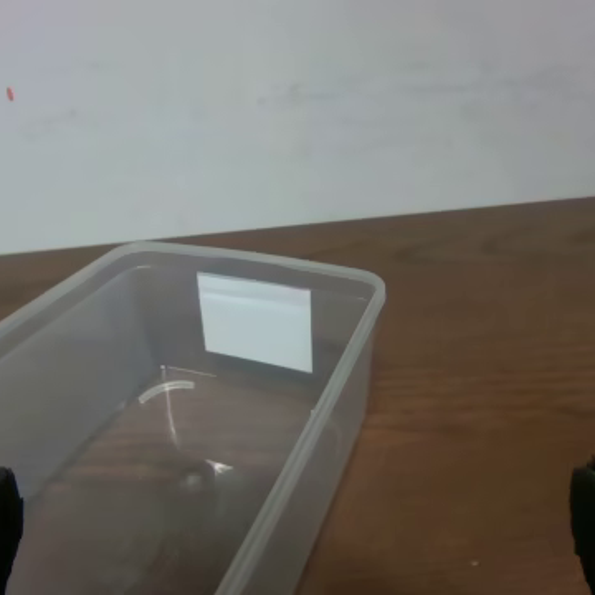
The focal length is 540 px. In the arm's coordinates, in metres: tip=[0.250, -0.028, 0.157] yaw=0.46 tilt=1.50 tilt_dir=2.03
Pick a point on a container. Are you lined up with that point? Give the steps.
Container: at (161, 394)
Spot straight below the gripper: below the image
Error right in the image: about -0.112 m
Error up in the image: about 0.224 m
Image right, in the arm's axes = (cos(yaw), sin(yaw)) = (cos(0.46), sin(0.46)) = (0.896, 0.444)
Image up, in the arm's axes = (-sin(yaw), cos(yaw)) = (-0.444, 0.896)
Move = error right * image right + error up * image up = -0.112 * (0.896, 0.444) + 0.224 * (-0.444, 0.896) = (-0.200, 0.151) m
New position = tip + move = (0.250, -0.028) + (-0.200, 0.151) = (0.050, 0.123) m
Length of the move = sqrt((-0.200)^2 + 0.151^2) = 0.251 m
Lined up (within 0.02 m)? 0.251 >= 0.02, so no
